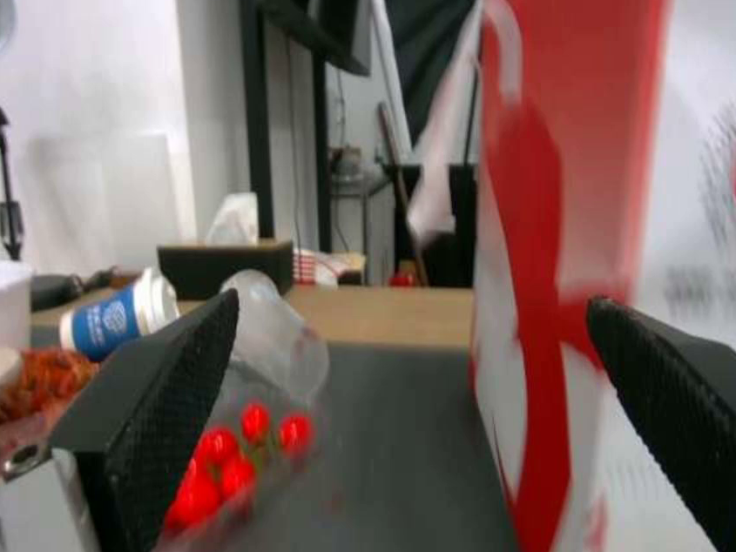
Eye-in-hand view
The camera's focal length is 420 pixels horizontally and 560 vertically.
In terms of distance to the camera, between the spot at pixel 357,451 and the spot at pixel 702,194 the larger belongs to the spot at pixel 357,451.
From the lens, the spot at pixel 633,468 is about 7 inches away.
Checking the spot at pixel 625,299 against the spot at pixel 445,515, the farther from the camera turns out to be the spot at pixel 445,515.
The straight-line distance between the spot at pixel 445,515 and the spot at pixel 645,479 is 7 inches.
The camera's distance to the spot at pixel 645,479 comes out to 7 inches.
